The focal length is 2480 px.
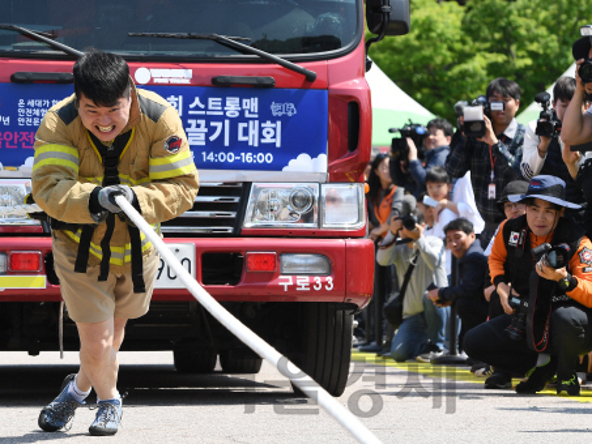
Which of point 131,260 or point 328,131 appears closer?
point 131,260

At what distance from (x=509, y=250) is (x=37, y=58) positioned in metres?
3.99

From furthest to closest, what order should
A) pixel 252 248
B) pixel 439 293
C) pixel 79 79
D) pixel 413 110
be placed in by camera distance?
pixel 413 110 > pixel 439 293 > pixel 252 248 > pixel 79 79

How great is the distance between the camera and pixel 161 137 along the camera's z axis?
10532 mm

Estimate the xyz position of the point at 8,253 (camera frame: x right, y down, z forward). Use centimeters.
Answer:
(-147, 16, 1271)

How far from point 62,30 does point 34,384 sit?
4214mm

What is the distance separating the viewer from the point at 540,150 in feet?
54.9

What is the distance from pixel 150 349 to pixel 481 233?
5057mm

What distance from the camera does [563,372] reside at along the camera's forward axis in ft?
48.1

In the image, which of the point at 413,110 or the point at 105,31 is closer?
the point at 105,31

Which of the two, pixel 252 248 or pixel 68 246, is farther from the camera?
pixel 252 248

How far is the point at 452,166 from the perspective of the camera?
61.2 ft

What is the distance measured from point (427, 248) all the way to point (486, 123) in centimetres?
342

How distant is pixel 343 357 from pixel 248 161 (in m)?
1.33

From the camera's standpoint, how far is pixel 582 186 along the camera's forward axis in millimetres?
14956

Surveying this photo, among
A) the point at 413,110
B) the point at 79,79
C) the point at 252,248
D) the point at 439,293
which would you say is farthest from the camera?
the point at 413,110

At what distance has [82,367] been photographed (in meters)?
10.8

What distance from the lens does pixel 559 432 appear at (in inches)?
434

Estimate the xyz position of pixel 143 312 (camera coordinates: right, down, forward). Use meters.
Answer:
(-0.68, 0.41, 11.07)

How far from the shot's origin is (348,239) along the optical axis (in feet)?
43.6

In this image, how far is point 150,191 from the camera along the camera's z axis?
1015cm

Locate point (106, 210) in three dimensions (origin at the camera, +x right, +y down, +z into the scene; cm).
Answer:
(-76, -4, 999)

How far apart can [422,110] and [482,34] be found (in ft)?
76.1
